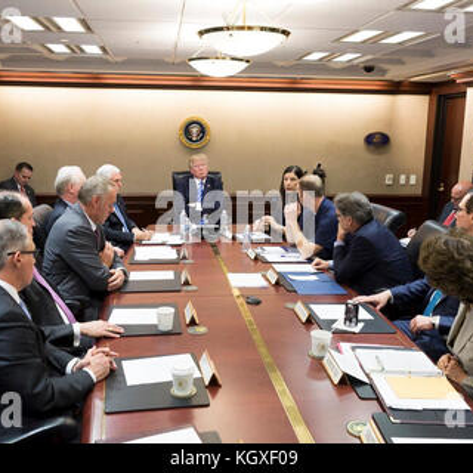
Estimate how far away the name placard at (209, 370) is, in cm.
181.2
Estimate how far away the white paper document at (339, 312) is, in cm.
258.4
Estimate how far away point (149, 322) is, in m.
2.295
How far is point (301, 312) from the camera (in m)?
2.494
